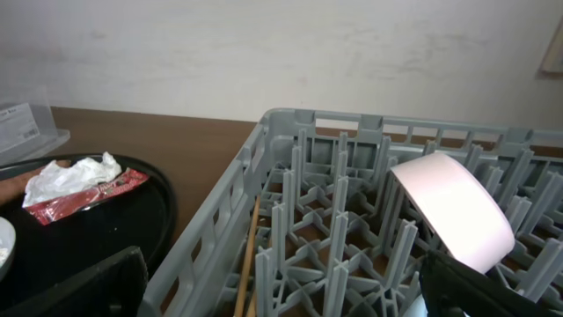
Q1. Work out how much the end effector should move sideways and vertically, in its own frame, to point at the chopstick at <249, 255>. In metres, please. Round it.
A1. You'd move 0.03 metres left and 0.14 metres down.

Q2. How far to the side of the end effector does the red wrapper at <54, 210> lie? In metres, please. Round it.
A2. Around 0.28 metres left.

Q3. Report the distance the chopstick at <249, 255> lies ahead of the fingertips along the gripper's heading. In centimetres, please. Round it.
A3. Something like 15 centimetres.

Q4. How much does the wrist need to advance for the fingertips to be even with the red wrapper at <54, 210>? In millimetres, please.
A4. About 219 millimetres along the axis.

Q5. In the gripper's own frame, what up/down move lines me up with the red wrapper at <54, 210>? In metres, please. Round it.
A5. The gripper should go 0.13 metres down.

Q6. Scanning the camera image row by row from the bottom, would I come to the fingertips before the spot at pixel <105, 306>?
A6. No.

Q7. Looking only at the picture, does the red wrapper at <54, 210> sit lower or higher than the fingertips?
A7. In the picture, the red wrapper at <54, 210> appears higher than the fingertips.

